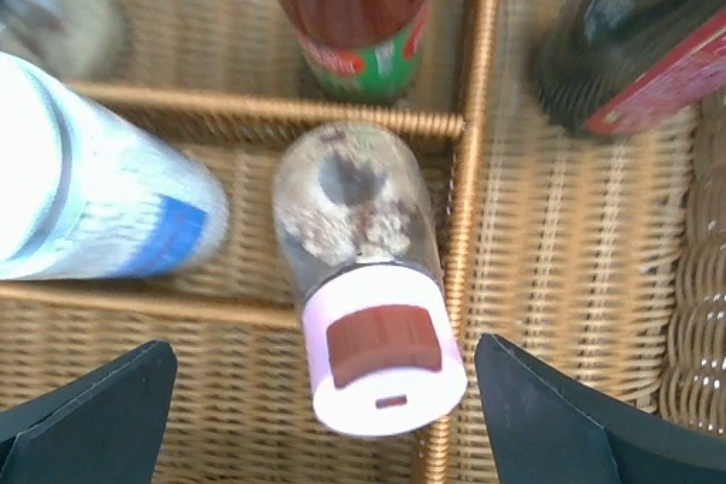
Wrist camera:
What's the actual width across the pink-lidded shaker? Roughly 4.8cm.
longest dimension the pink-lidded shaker Roughly 11.6cm.
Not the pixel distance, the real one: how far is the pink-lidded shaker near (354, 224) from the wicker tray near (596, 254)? Roughly 14.6cm.
